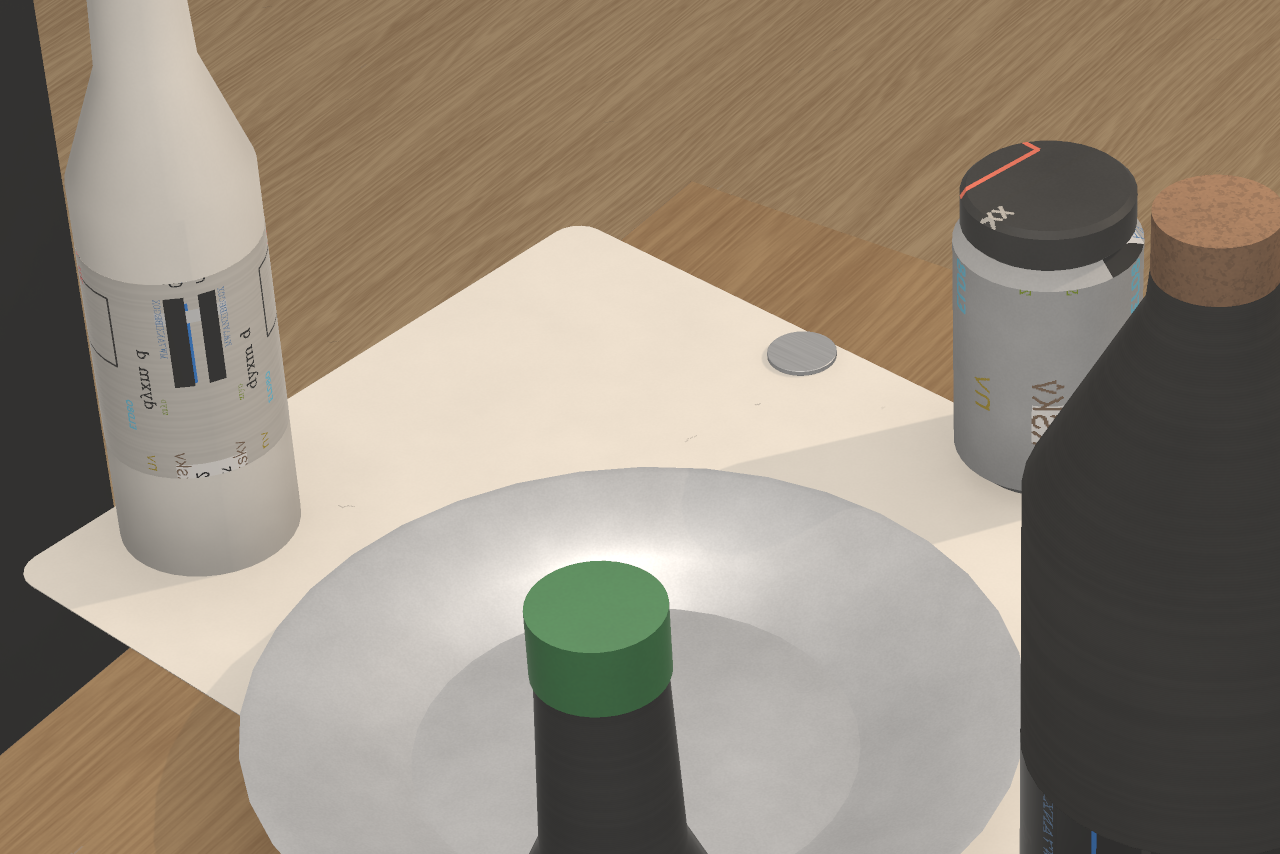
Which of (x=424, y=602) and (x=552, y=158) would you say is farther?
(x=552, y=158)

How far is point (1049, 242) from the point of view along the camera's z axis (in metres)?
1.301

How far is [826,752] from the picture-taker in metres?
1.262

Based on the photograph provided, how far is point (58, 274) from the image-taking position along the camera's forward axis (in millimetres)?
1791

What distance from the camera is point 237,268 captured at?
129.4 cm

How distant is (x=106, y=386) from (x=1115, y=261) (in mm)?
322

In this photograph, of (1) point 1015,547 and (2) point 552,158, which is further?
(2) point 552,158

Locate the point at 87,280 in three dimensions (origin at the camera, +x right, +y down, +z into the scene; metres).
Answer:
(-0.172, -0.046, 1.300)

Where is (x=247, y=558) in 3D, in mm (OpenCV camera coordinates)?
(-127, 43, 1354)

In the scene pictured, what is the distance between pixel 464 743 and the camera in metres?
1.274

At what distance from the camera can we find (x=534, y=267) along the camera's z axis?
148.7 cm

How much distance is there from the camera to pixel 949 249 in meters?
2.710

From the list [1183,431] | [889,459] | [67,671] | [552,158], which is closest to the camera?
[1183,431]

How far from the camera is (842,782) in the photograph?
1251mm

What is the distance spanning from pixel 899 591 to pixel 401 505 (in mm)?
179

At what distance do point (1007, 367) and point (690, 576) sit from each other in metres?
0.121

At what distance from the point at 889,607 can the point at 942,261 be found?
4.634ft
